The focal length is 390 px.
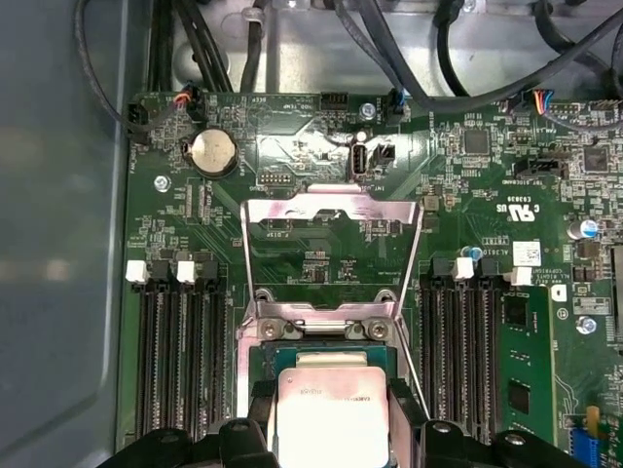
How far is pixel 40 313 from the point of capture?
0.399ft

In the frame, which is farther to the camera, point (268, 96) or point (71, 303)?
point (268, 96)

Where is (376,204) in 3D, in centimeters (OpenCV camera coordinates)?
(2.2, -1.1, 12.7)

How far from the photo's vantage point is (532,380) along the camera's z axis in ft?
0.491

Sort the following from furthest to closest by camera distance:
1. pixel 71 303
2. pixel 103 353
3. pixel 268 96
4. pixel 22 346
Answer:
1. pixel 268 96
2. pixel 103 353
3. pixel 71 303
4. pixel 22 346

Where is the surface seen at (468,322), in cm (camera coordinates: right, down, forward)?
(7.0, 3.7, 17.0)

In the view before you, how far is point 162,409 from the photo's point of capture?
166 mm

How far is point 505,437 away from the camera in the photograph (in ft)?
0.336

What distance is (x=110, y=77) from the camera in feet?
0.538

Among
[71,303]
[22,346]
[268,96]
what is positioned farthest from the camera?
[268,96]

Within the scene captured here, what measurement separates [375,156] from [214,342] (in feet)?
0.358

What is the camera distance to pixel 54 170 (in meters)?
0.128

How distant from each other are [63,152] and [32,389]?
0.078 m

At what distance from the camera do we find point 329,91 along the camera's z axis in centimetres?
19.6

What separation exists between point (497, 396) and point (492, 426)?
0.54 inches

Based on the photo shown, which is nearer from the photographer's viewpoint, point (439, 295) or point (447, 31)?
point (439, 295)

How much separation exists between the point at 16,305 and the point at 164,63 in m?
0.138

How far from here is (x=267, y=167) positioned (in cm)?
17.9

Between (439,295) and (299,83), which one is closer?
(439,295)

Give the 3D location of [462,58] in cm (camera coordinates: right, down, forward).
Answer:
(8.0, -9.4, 20.0)

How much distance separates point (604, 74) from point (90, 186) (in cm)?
24.0

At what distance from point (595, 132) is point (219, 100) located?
0.181 m

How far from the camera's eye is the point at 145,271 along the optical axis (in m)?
0.158
